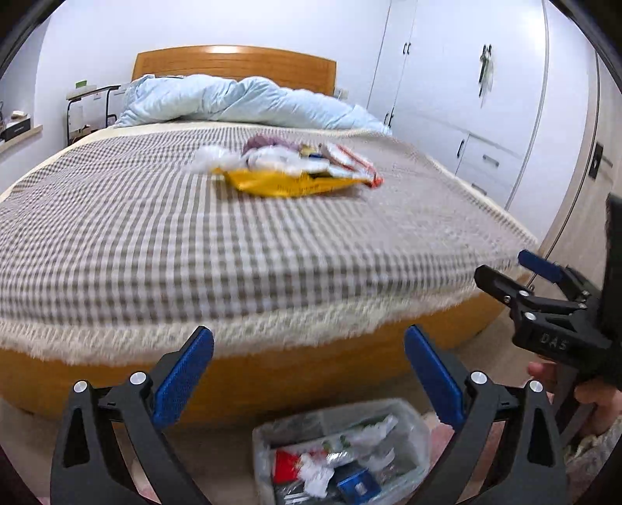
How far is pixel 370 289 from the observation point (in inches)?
8.58

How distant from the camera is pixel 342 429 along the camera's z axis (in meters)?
0.381

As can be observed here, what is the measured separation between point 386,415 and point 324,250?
1.157 ft

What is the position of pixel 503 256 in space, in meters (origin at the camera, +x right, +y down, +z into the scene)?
(0.366, -0.010, 0.337)

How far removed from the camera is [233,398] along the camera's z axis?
25.5 centimetres

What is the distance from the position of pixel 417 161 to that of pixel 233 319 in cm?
95.0

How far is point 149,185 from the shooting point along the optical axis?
25.1 centimetres

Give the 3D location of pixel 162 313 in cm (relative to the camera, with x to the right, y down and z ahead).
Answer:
(-11.3, 4.0, 15.8)

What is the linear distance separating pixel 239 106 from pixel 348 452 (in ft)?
3.991

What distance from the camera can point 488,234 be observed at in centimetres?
38.5

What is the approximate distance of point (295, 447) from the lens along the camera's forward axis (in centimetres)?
34.8

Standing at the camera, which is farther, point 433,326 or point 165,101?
point 165,101

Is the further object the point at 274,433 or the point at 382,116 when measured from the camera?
the point at 382,116

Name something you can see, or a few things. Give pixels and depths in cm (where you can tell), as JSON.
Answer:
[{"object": "yellow packet", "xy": [288, 185], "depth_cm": 28.2}, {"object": "small side table", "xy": [91, 94]}, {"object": "checked bedspread", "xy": [194, 241], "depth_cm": 19.1}, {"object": "wooden headboard", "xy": [233, 64], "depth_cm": 137.2}, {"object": "light blue duvet", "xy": [241, 101], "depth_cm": 84.0}]

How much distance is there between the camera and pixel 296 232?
228 millimetres

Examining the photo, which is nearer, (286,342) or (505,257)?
(286,342)

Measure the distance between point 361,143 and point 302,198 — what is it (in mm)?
724

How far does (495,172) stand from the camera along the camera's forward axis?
38.88 inches
